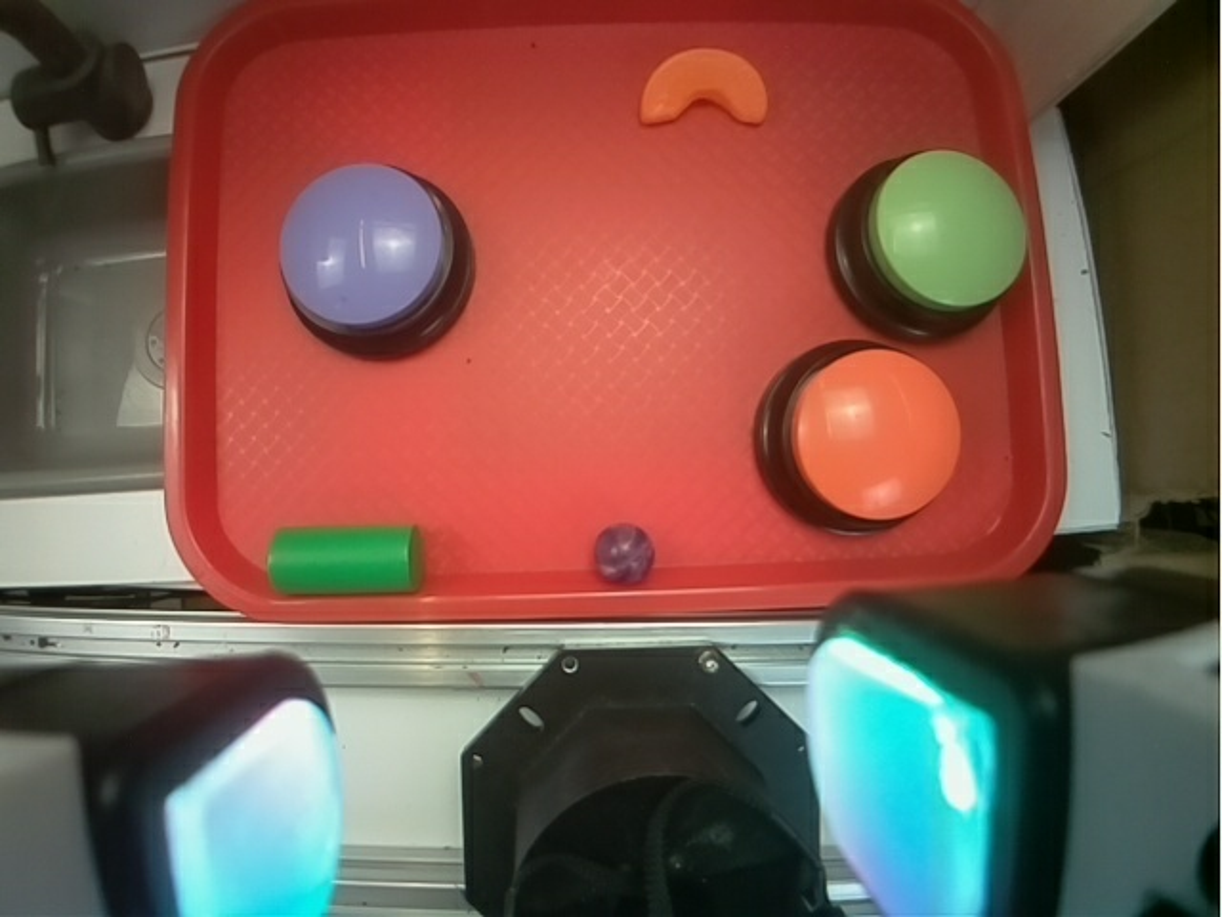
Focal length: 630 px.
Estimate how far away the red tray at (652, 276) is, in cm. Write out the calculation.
Real span ~ 40.4 cm
Edge pixels: (170, 310), (1051, 310)
Span in the image = 1051 - 170 = 881 px
Depth = focal length * real span / span in the image = 630 * 40.4 / 881 = 28.9 cm
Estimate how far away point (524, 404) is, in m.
0.289
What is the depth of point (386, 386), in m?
0.288
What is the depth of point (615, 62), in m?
0.298
